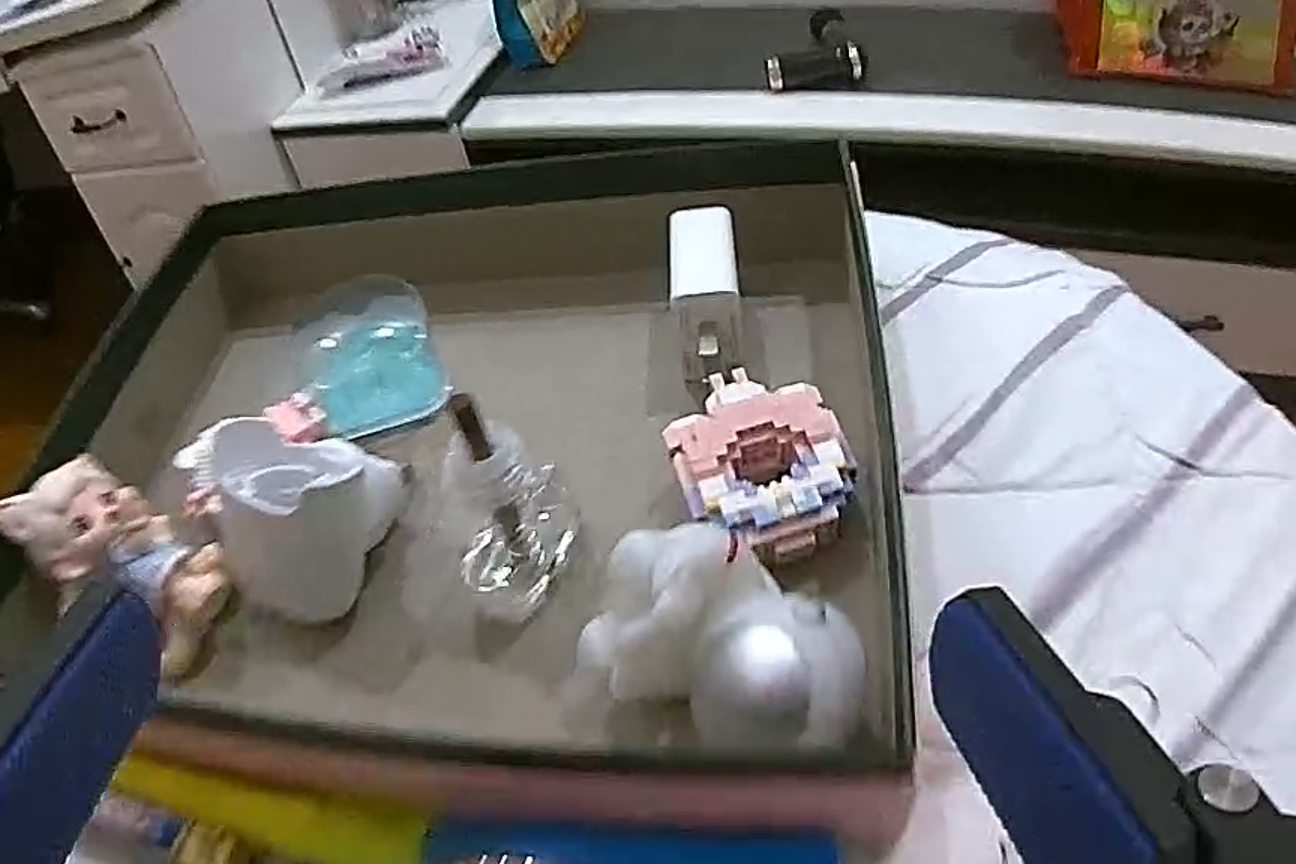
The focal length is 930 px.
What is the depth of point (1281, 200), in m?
0.876
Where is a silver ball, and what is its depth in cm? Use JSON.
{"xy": [776, 665], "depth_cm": 19.6}
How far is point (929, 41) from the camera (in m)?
1.138
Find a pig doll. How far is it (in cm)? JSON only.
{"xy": [93, 522], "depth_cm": 27.7}
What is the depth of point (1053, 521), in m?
0.248
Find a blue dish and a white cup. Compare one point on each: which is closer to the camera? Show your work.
Blue dish: at (378, 357), depth ≈ 34.4 cm
White cup: at (296, 522), depth ≈ 25.7 cm
Comparison: 25.7 < 34.4
Answer: white cup
